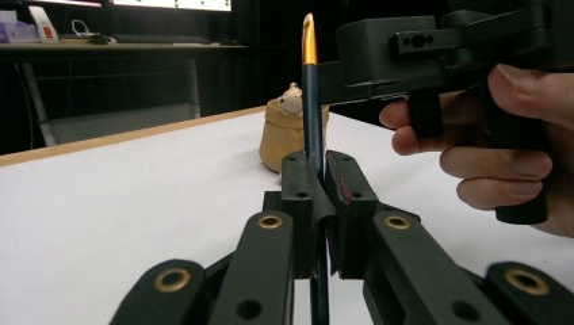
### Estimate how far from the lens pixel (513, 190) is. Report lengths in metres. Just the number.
0.157

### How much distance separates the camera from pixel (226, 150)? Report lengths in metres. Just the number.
0.422

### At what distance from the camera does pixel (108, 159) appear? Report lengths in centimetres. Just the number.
37.7

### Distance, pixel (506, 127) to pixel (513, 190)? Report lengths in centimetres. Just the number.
3.4

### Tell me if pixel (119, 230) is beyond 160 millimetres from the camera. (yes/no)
Yes

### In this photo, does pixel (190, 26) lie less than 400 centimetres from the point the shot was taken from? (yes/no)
Yes

